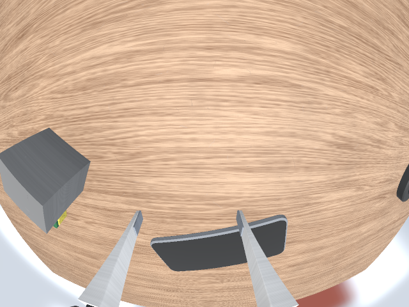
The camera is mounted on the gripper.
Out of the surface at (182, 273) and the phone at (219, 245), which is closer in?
From the camera's viewpoint, the closer of the surface at (182, 273) and the phone at (219, 245) is the phone at (219, 245).
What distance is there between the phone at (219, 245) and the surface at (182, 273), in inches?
Between the phone at (219, 245) and the surface at (182, 273), the distance is 4.2 inches.
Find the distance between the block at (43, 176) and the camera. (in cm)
From the viewpoint of this photo, the block at (43, 176) is 8.5 centimetres away.
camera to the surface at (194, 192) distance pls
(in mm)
The surface at (194, 192) is at a depth of 143 millimetres.
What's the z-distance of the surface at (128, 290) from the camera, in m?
Measured from the camera, the surface at (128, 290) is 0.266 metres away.
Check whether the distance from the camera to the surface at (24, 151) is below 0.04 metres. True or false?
false
